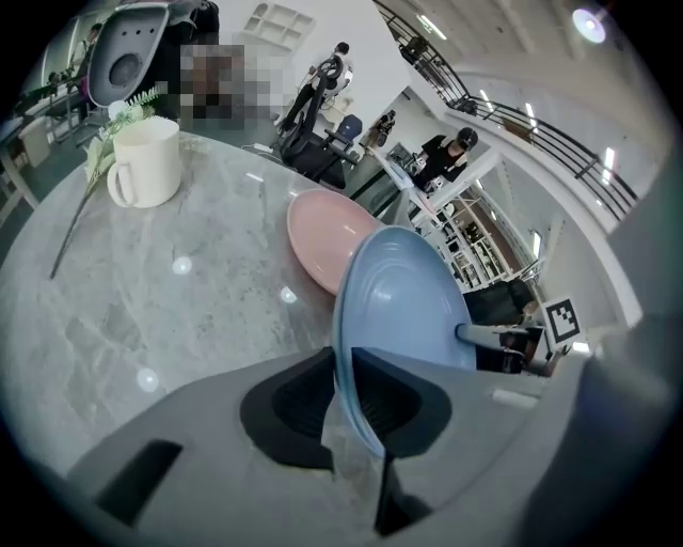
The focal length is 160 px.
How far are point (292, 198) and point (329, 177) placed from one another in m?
1.027

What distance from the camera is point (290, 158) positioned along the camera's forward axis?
1005mm

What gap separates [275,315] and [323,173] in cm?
117.3

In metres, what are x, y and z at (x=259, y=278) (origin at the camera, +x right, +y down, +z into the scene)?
(-0.104, 0.012, 0.193)

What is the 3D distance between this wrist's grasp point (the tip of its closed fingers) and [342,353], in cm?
1.7

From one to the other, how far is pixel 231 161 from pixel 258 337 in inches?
12.74

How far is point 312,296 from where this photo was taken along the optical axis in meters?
0.226

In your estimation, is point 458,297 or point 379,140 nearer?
point 458,297

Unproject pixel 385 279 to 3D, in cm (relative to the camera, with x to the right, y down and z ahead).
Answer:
(4.4, 1.1, 15.7)

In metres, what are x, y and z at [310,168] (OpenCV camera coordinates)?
(-0.232, -0.740, 1.065)

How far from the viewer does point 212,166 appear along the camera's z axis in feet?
0.708

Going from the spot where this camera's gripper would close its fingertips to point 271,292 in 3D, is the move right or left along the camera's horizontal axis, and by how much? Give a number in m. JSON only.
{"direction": "left", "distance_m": 0.097}

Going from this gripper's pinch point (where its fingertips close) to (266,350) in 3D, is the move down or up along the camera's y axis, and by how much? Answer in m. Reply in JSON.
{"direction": "down", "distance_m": 0.038}

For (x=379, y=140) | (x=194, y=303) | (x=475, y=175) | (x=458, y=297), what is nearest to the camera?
(x=194, y=303)

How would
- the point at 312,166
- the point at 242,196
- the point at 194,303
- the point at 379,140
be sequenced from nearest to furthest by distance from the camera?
the point at 194,303, the point at 242,196, the point at 312,166, the point at 379,140

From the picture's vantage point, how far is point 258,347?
0.155m

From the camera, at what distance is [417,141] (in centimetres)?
448.7

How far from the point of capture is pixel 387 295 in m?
0.155

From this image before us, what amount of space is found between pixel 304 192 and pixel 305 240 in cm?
9.3

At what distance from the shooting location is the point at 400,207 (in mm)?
724

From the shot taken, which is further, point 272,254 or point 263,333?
point 272,254

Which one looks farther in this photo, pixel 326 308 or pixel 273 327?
pixel 326 308

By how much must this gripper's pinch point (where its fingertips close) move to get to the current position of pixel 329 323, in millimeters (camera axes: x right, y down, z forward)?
(-25, 24, 112)

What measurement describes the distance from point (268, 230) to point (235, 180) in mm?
123

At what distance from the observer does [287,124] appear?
2.141 metres

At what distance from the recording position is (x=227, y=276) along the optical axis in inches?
6.64

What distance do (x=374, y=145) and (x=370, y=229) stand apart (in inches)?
212.62
